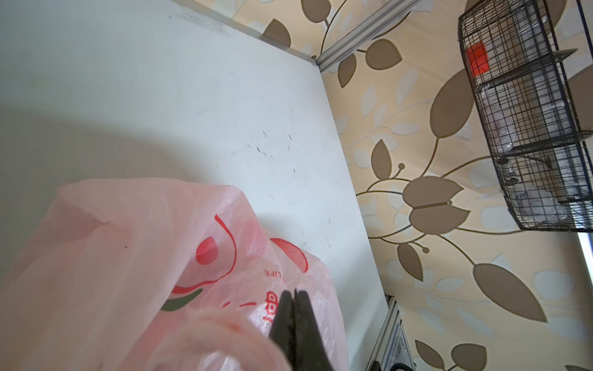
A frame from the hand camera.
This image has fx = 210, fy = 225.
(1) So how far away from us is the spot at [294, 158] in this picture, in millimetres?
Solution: Maybe 429 mm.
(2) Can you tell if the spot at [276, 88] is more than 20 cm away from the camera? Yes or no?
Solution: Yes
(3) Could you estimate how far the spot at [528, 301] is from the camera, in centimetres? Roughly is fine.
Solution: Close to 47 cm.
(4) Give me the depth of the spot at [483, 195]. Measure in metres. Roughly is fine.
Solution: 0.49 m.
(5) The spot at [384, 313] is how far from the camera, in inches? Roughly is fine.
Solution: 23 in.
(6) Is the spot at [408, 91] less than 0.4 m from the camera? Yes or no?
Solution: No
